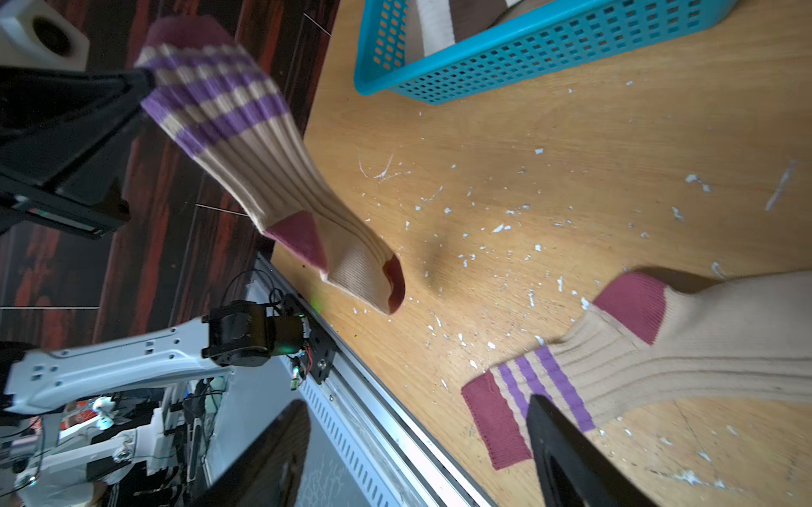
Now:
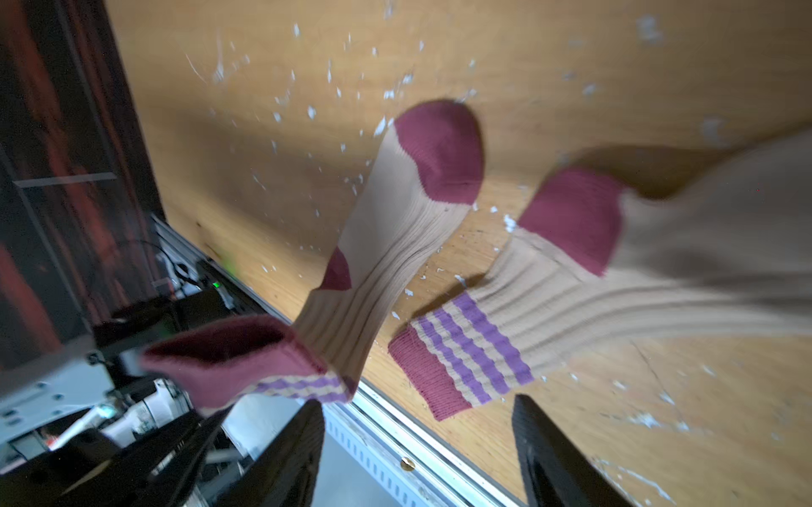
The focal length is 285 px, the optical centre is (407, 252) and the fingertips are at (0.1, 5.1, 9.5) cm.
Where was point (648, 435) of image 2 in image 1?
[691, 492]
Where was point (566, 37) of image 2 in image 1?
[631, 207]
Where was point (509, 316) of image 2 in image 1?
[579, 369]
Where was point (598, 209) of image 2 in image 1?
[649, 297]
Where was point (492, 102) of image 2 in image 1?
[581, 229]
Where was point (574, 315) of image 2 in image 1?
[631, 374]
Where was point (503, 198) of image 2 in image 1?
[583, 286]
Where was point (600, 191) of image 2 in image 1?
[650, 286]
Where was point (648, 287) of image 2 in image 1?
[685, 356]
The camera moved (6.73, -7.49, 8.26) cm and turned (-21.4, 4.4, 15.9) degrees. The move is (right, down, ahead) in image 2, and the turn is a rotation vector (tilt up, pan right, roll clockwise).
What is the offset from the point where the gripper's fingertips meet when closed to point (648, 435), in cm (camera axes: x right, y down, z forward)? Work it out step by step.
Match in image 1: (691, 492)
Lens distortion: small
With the camera's turn undone = (691, 492) rotated by (21.4, -4.4, -15.9) degrees = (643, 280)
Parallax in y = 280 - 435 = -155 px
Pixels from centre = 280 - 252 = 28 px
Depth = (focal length * move down - pixels from centre * move ahead) / parallax = (285 * (-7.49) - 28 * 8.26) / (-155) = (-2134.65 - 231.28) / (-155) = -2365.93 / (-155) = 15.3 cm
Right of the camera: about 13.0 cm
Down from the camera: about 9.3 cm
From the fingertips = (right, down, depth) - fingertips = (13.0, 9.3, 15.3) - (0.1, 5.1, 9.5) = (12.9, 4.2, 5.8) cm
Between the fingers? no
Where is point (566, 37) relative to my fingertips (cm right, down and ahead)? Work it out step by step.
Match in image 1: (631, 207)
Lens distortion: small
With the camera's turn undone = (631, 207) rotated by (21.4, -4.4, -15.9) degrees = (596, 24)
Parallax in x = 596 - 566 = 30 px
Pixels from centre = 596 - 407 = 189 px
Depth = (focal length * move right - pixels from centre * move ahead) / parallax = (285 * 6.73 - 189 * 8.26) / 30 = (1918.05 - 1561.14) / 30 = 356.91 / 30 = 11.9 cm
Right of the camera: about 6.6 cm
Down from the camera: about -8.4 cm
From the fingertips = (right, down, depth) - fingertips = (6.6, -8.4, 11.9) - (0.1, 5.1, 9.5) = (6.5, -13.5, 2.4) cm
Between the fingers? no
